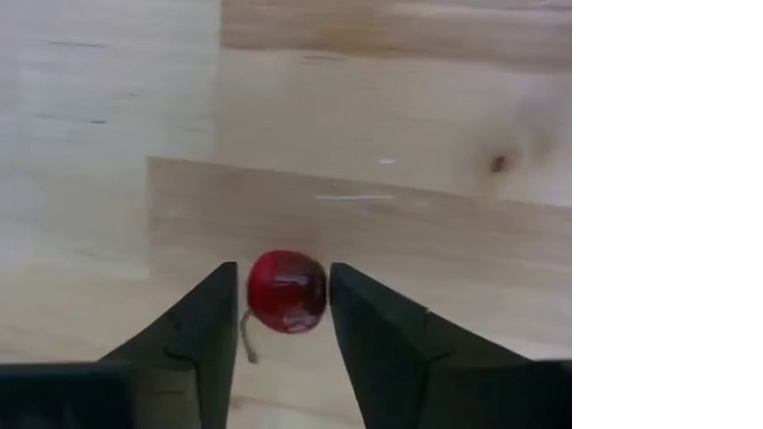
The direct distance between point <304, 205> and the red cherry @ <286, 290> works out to 24 millimeters.
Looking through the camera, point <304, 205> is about 108 millimeters away.
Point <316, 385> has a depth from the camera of 134 millimeters.
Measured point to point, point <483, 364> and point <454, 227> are 54 millimeters apart.
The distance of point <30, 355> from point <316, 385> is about 110 millimeters.
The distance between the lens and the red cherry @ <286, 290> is 101 millimeters.
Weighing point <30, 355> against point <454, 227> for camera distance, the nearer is point <454, 227>.
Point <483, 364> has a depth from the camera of 59 millimeters.
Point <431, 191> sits 104 millimeters from the camera.
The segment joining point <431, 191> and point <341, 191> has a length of 23 millimeters.
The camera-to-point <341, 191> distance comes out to 106 millimeters.
